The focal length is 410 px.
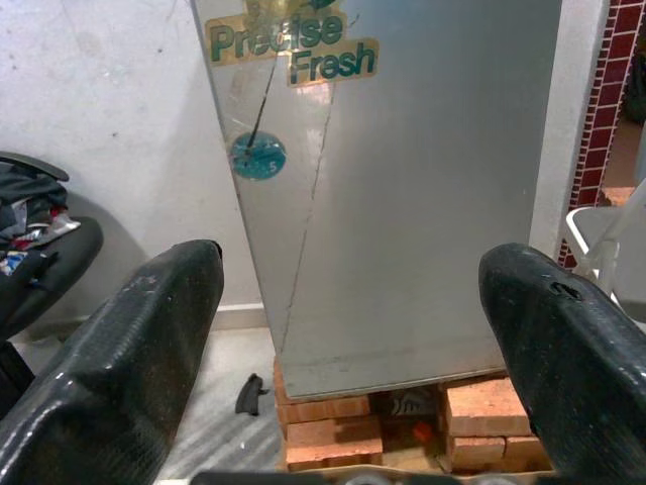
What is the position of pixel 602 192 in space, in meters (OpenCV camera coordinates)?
(0.730, -0.125, 1.076)

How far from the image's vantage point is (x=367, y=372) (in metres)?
0.773

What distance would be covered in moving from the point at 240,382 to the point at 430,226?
756 millimetres

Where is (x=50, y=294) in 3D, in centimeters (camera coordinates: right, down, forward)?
(-57.5, 11.5, 86.5)

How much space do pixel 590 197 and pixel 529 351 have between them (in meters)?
1.140

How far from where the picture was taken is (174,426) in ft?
0.248

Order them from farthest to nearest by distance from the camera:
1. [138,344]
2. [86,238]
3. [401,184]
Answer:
[86,238] → [401,184] → [138,344]

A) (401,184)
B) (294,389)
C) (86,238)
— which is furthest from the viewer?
(86,238)

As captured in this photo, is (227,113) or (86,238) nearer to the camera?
(227,113)

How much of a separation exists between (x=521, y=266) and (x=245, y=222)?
549 millimetres

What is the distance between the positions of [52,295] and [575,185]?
1231mm

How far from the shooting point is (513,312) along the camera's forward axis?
0.085 meters

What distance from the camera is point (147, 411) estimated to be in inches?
2.57

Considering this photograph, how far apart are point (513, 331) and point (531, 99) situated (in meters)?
0.561

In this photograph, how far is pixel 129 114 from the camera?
1.008 metres

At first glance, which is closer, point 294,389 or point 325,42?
point 325,42

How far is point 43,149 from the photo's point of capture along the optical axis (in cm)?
105.1

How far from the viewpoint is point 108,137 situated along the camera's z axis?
1036mm

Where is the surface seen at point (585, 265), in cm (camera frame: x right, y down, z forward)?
(46.4, 4.5, 72.7)

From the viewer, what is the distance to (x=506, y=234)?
25.58 inches

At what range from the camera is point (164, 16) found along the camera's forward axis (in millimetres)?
904

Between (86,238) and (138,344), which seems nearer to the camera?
(138,344)

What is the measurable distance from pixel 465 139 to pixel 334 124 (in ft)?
0.602
